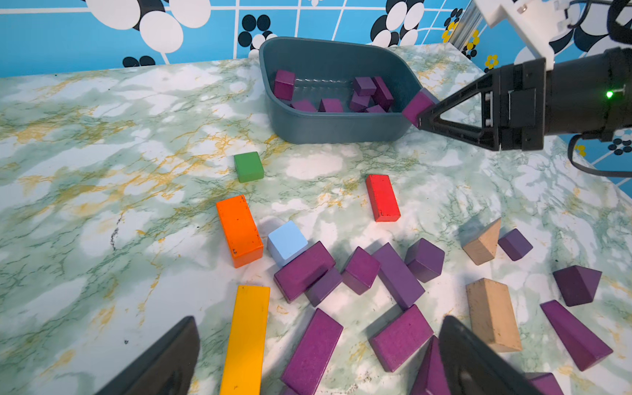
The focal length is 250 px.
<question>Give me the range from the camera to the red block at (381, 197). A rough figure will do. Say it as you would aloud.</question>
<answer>thirteen inches</answer>
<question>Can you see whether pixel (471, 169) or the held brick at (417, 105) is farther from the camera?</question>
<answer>pixel (471, 169)</answer>
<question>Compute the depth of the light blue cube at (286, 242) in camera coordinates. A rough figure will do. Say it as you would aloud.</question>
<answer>ten inches</answer>
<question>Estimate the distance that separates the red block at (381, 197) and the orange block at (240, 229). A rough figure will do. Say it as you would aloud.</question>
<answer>seven inches</answer>
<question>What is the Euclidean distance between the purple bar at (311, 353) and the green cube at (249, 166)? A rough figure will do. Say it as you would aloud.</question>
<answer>eight inches</answer>
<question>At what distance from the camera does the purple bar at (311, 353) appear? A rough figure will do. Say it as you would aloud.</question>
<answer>eight inches</answer>
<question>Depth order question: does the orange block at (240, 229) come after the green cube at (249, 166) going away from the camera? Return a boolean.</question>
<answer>false</answer>
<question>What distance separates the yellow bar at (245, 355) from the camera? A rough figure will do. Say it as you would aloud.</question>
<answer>eight inches</answer>
